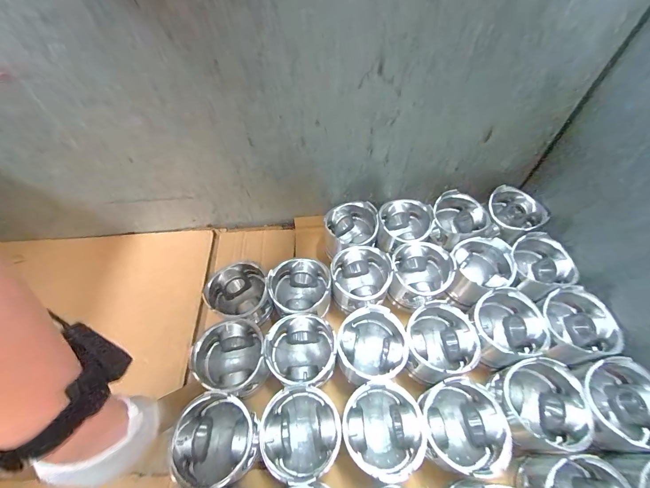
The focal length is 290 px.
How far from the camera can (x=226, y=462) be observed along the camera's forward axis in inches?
13.80

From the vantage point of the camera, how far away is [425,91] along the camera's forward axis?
14.95 inches

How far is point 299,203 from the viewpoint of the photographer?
522 millimetres

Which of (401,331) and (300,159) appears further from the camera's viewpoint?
(300,159)

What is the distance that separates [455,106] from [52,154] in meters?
0.603

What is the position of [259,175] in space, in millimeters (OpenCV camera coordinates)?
(-107, -113, 467)

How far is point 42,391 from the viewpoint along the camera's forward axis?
21.7cm

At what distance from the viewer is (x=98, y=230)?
1.811 feet

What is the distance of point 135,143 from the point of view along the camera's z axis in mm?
415

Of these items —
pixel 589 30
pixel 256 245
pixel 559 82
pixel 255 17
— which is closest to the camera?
pixel 255 17

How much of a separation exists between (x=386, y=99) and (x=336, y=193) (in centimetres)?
17.0

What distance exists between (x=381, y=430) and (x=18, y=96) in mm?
608

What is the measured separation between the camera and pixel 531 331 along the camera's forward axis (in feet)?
1.265

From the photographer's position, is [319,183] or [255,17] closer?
[255,17]

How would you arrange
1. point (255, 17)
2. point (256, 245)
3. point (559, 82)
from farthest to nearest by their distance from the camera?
point (256, 245) > point (559, 82) > point (255, 17)

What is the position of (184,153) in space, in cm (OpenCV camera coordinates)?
(-21.1, -13.6, 42.8)

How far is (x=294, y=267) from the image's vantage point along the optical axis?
1.478ft

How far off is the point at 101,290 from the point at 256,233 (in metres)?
0.288

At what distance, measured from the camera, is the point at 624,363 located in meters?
0.355

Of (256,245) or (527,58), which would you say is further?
(256,245)

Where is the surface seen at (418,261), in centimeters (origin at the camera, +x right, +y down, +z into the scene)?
(15.5, 2.8, 47.2)

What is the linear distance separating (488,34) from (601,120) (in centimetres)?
21.8

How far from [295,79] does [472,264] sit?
0.399m
